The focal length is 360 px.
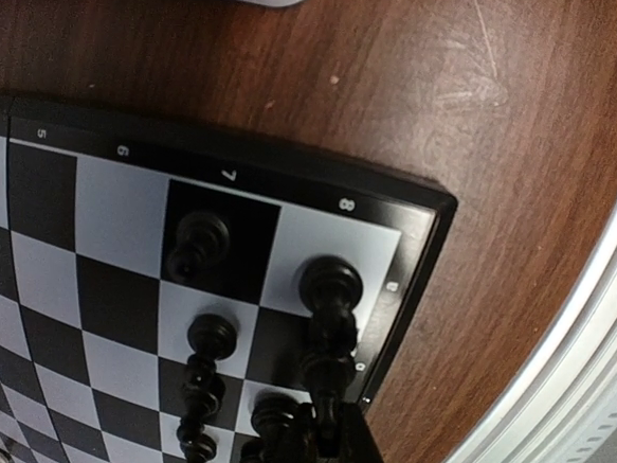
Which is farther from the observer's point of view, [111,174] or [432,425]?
[432,425]

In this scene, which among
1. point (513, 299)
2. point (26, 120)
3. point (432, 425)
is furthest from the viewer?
point (432, 425)

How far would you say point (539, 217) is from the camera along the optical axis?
0.11 meters

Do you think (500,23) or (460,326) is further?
(460,326)

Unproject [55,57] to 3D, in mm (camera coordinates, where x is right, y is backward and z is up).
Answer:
(-87, -91, 59)

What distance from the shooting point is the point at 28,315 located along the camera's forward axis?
0.356 feet

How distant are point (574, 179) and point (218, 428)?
0.16 m

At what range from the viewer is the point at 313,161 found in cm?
9.0

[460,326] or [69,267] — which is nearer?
[69,267]

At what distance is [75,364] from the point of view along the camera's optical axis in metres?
0.12

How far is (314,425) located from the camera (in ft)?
0.27

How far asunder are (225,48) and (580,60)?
0.12m

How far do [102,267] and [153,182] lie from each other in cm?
3.5

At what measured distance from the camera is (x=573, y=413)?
142 millimetres

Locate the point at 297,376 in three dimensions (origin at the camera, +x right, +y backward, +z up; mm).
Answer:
(-4, -112, -48)

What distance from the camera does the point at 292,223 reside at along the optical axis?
9.3 cm

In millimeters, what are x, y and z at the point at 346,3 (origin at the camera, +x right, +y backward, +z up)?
(10, -87, 65)

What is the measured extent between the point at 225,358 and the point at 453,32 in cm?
12.0

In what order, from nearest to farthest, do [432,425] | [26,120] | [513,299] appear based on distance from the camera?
[26,120] → [513,299] → [432,425]

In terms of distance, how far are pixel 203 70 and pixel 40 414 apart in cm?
18.1

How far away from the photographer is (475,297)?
0.389 ft

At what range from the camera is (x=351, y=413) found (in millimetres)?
83

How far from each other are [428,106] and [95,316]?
128 mm
